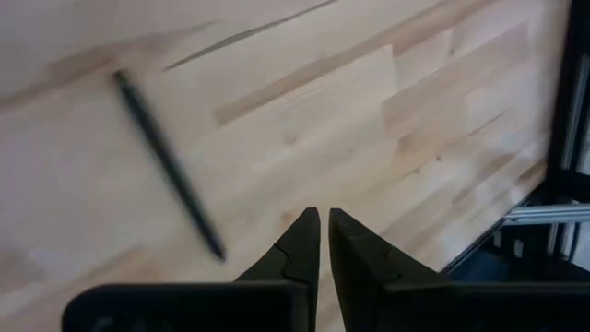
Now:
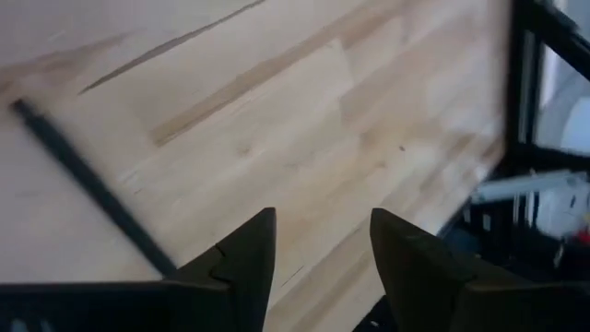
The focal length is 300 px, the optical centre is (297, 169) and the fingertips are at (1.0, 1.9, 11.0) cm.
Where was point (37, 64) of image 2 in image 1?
[135, 43]
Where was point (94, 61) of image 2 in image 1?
[179, 44]
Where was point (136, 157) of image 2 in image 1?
[201, 132]
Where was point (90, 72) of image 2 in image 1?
[175, 53]
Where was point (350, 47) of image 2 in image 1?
[400, 55]
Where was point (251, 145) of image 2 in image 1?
[298, 135]
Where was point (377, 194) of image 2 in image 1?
[408, 200]
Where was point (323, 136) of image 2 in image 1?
[363, 136]
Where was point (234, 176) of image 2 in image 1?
[280, 162]
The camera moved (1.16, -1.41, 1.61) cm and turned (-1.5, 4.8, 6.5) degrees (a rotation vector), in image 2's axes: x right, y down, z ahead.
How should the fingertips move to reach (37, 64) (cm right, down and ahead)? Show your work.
Same point in image 1: (135, 43)
Lens distortion: small
With the camera's turn undone = (135, 43) rotated by (1.5, -4.8, -6.5) degrees = (84, 49)
Parallax in x = 84 − 37 = 47 px
Pixels from centre = 84 − 297 = -213 px
Depth = (focal length × move right − pixels from centre × move ahead) / parallax = (300 × 1.16 − (-213) × 1.61) / 47 = (348 − (-342.93)) / 47 = 690.93 / 47 = 14.7 cm
Right of the camera ≈ -13.0 cm
Down from the camera ≈ -5.2 cm
Offset = (right, down, depth) − fingertips = (-13.0, -5.2, 14.7) − (1.0, 1.9, 11.0) = (-14.0, -7.1, 3.7) cm
Between the fingers? no
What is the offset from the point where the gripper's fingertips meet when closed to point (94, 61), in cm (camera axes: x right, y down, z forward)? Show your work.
Same point in image 1: (179, 44)
Lens distortion: small
With the camera's turn undone = (179, 44) rotated by (1.5, -4.8, -6.5) degrees = (133, 46)
Parallax in x = 133 − 94 = 39 px
Pixels from centre = 133 − 297 = -164 px
Depth = (focal length × move right − pixels from centre × move ahead) / parallax = (300 × 1.16 − (-164) × 1.61) / 39 = (348 − (-264.04)) / 39 = 612.04 / 39 = 15.7 cm
Right of the camera ≈ -10.8 cm
Down from the camera ≈ -5.7 cm
Offset = (right, down, depth) − fingertips = (-10.8, -5.7, 15.7) − (1.0, 1.9, 11.0) = (-11.8, -7.6, 4.7) cm
Between the fingers? no
